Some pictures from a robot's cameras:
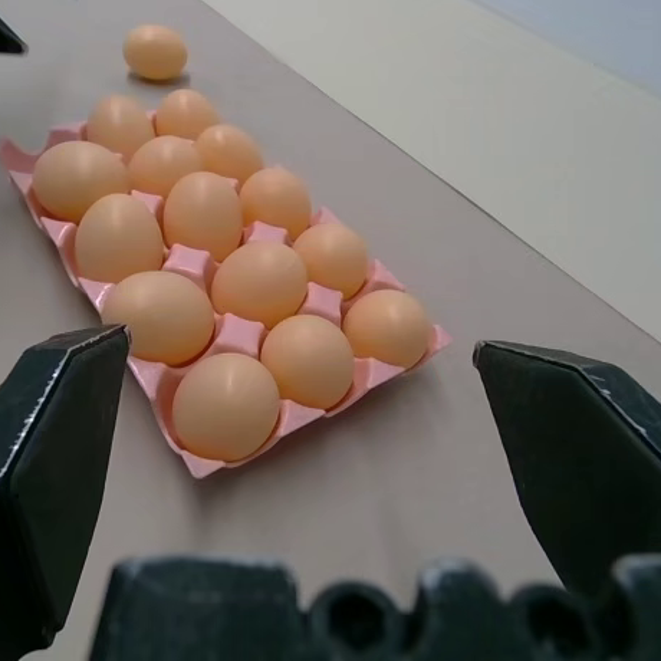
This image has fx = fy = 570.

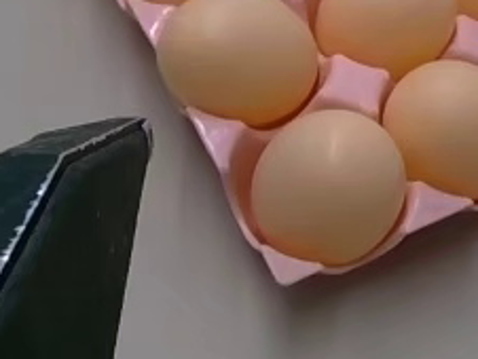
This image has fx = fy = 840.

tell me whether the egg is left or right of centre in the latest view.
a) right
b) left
a
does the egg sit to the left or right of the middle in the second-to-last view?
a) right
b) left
b
